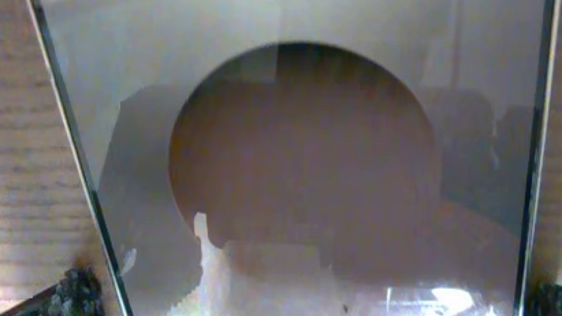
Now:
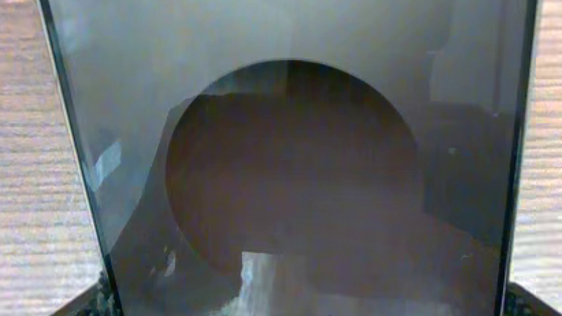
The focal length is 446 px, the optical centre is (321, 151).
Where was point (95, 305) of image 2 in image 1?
on the gripper
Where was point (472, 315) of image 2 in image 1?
moved
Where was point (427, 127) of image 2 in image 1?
moved
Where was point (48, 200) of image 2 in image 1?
out of view
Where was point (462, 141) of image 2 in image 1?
moved
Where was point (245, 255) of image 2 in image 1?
moved
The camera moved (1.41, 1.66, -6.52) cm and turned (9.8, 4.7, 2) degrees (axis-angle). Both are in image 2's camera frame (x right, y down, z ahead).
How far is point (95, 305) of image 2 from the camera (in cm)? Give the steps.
Same point in image 1: it moves with the camera, so can't triangulate
Depth by eye: about 7.6 cm
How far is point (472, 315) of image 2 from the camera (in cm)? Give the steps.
Same point in image 1: it moved, so can't triangulate
Depth by eye: about 8.4 cm
